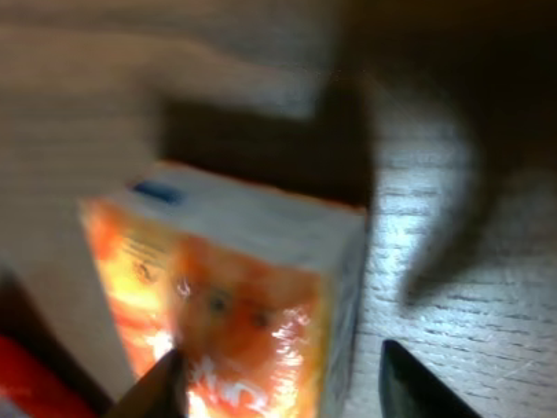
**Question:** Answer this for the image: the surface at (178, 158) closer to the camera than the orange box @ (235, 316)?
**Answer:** no

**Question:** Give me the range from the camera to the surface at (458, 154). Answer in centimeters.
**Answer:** Depth: 7.6 cm.

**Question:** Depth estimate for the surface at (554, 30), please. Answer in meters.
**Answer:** It's 0.062 m away.

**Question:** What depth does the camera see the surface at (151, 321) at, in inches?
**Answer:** 3.5 in or so.

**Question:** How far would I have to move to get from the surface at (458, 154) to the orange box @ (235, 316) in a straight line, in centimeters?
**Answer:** Around 4.7 cm, point to point.

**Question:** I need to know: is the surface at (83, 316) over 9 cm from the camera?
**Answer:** yes

